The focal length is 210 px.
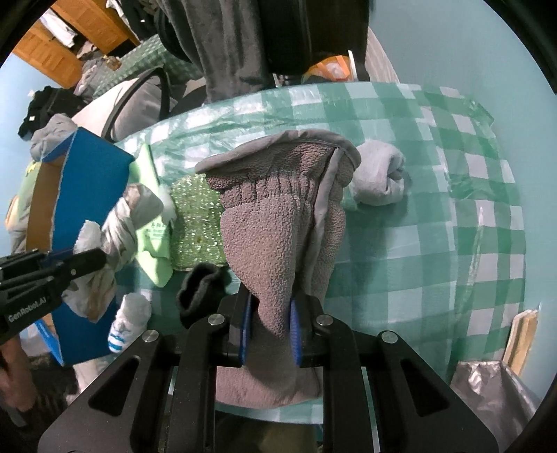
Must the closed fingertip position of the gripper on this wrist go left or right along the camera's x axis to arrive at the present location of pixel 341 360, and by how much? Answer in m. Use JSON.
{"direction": "right", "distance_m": 0.021}

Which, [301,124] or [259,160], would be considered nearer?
[259,160]

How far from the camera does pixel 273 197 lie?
96 mm

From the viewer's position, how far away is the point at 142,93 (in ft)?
2.830

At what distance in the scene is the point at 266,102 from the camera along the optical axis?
9.00 inches

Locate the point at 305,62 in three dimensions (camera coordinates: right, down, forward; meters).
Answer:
(0.072, -0.326, 0.334)

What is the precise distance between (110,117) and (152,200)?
0.544m

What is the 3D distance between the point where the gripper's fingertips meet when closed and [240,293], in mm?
37

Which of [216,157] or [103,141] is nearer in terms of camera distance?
[216,157]

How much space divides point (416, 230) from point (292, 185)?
14.6 centimetres

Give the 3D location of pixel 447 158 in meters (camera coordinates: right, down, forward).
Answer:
(0.194, -0.074, 0.165)

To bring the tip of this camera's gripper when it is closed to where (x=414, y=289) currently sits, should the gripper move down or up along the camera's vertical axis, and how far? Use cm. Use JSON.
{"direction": "down", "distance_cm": 2.2}

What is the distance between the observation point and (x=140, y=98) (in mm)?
852

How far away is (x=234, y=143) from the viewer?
0.230 meters

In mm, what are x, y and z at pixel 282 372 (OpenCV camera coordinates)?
(7, 84, 103)

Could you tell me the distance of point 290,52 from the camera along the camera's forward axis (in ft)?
1.095

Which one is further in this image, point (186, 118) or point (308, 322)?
point (186, 118)

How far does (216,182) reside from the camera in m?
0.104

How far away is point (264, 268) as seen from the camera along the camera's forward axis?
90 millimetres

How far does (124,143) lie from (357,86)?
0.366m

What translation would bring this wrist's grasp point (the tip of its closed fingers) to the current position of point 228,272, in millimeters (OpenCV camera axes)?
(-42, 9, 77)

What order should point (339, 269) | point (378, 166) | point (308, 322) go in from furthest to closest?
point (339, 269) > point (378, 166) > point (308, 322)

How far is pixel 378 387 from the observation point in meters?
0.050

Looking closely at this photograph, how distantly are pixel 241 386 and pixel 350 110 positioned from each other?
26.9 centimetres

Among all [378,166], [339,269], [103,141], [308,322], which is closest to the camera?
[308,322]

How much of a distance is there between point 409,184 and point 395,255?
0.071 metres

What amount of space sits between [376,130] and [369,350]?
0.687 ft
